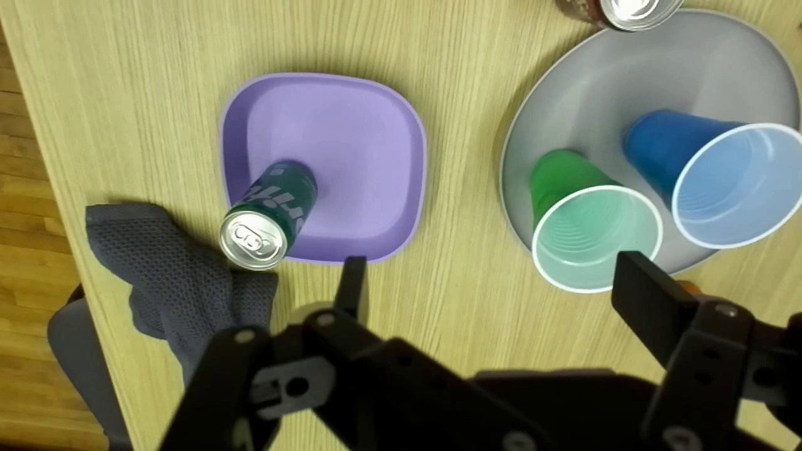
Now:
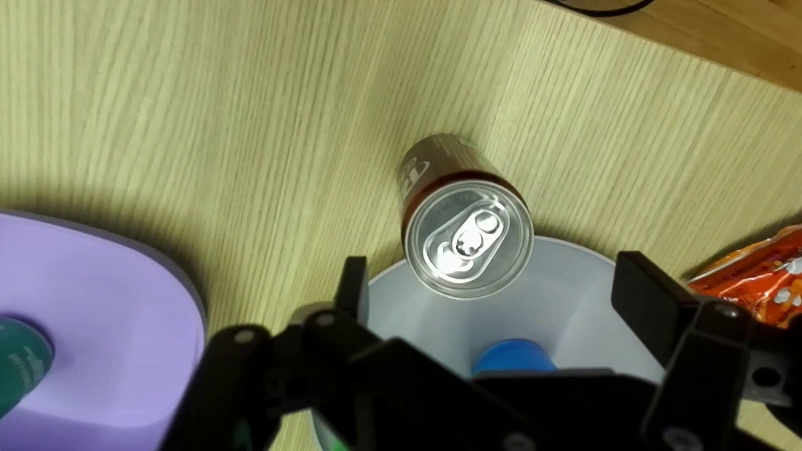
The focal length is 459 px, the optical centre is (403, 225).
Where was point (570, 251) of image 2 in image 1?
[700, 20]
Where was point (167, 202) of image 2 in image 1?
[382, 47]
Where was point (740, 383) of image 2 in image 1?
on the gripper
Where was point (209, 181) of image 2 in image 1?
[410, 25]
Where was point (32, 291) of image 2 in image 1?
[297, 141]
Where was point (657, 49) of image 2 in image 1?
out of view
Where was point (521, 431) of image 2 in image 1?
on the gripper
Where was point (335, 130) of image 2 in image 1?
out of view
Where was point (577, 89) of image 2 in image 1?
out of view
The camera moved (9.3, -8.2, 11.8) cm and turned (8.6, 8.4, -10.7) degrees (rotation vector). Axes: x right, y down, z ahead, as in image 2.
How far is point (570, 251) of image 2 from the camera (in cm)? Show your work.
Same point in image 1: (700, 20)
Lens distortion: small
Without the rotation = (700, 20) rotated by (-8.6, -8.4, 10.7) degrees = (625, 155)
Shift in y = 155 − 251 = -96 px
Pixels from centre = 155 − 225 = -70 px
Depth = (focal length × move down − pixels from centre × move ahead) ÷ shift = (459 × (-8.2) − (-70) × 11.8) ÷ (-96) = (-3763.8 − (-826)) ÷ (-96) = -2937.8 ÷ (-96) = 30.6 cm
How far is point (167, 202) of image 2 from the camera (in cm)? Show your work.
Same point in image 1: (382, 47)
Lens distortion: small
Without the rotation = (382, 47) rotated by (-8.6, -8.4, 10.7) degrees = (343, 114)
Shift in x = 343 − 167 = 176 px
Pixels from centre = 343 − 403 = -60 px
Depth = (focal length × move right − pixels from centre × move ahead) ÷ shift = (459 × 9.3 − (-60) × 11.8) ÷ 176 = (4268.7 − (-708)) ÷ 176 = 4976.7 ÷ 176 = 28.3 cm
